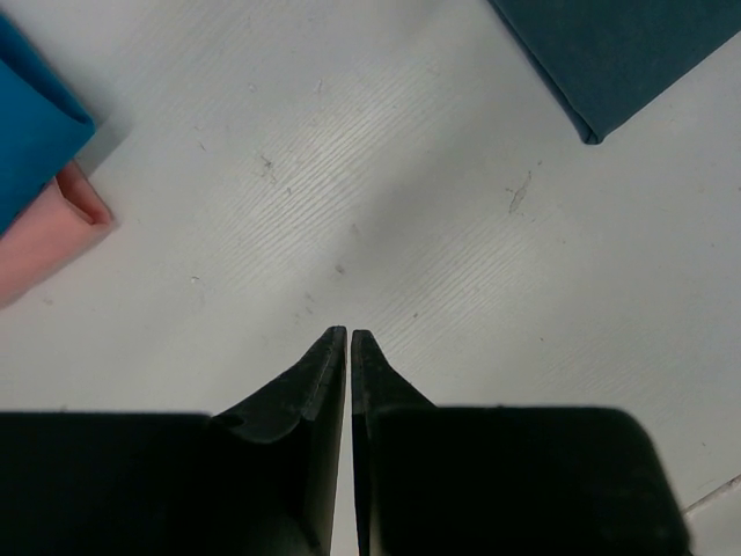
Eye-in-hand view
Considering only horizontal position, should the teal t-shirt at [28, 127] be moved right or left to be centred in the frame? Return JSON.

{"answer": "right"}

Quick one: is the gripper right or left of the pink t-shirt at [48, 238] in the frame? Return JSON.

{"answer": "right"}

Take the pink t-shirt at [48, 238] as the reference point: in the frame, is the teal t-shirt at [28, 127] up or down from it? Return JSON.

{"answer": "up"}

